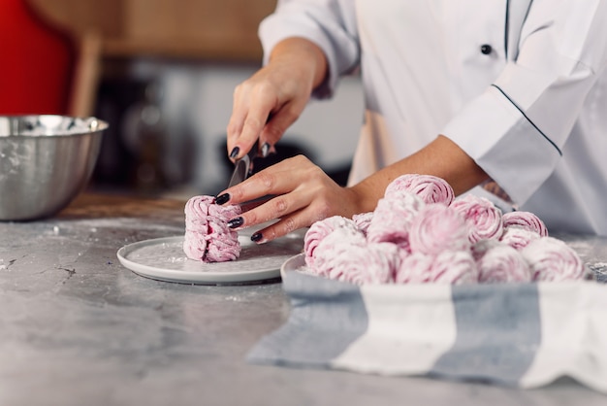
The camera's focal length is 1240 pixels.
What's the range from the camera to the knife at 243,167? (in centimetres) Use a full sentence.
The knife at 243,167 sits 166.8 centimetres from the camera.
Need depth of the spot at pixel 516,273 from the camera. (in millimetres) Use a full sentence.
The z-distance from the camera to the spot at pixel 516,273 is 1277 millimetres.
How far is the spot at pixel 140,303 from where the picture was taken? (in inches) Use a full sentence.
The range from the camera to the spot at pixel 140,303 is 53.9 inches.
